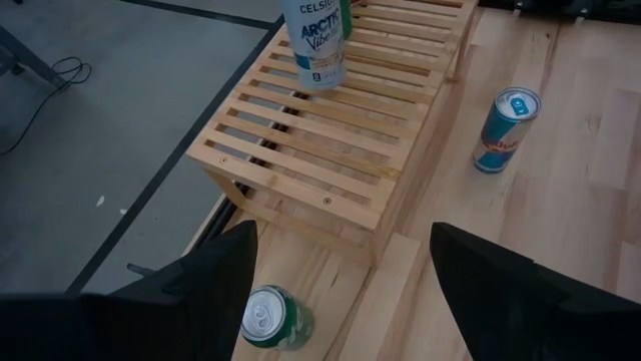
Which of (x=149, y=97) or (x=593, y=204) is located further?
(x=149, y=97)

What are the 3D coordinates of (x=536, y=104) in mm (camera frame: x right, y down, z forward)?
(259, -95, 388)

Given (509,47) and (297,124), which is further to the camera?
(509,47)

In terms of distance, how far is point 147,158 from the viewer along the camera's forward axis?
5.964 ft

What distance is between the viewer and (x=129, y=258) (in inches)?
59.91

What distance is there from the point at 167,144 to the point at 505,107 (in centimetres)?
182.5

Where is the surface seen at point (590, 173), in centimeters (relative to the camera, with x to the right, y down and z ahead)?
(39.6, -1.4, 47.3)

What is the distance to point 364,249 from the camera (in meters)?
0.475

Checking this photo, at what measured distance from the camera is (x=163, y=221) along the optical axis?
1.587 m

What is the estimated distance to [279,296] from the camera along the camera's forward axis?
0.346 meters

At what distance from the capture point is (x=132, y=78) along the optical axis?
87.00 inches

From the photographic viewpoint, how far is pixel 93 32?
2599 mm

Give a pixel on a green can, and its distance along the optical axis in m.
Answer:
[269, 320], 0.334 m

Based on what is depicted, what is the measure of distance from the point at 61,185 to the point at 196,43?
4.098 ft

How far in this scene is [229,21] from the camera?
235.7 centimetres

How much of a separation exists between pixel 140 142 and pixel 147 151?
0.102 m

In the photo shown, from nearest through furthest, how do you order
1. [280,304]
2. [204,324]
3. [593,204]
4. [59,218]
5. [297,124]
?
[204,324] → [280,304] → [297,124] → [593,204] → [59,218]

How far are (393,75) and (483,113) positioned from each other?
0.800 ft
